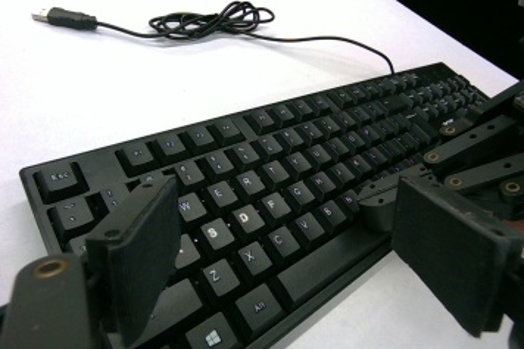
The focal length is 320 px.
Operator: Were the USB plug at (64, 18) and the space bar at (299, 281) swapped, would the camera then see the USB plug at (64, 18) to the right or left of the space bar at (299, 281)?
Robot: Right.
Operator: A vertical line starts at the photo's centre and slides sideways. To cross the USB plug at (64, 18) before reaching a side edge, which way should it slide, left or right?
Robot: Left.
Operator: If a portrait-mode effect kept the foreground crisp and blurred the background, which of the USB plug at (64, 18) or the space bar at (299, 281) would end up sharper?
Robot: The space bar.
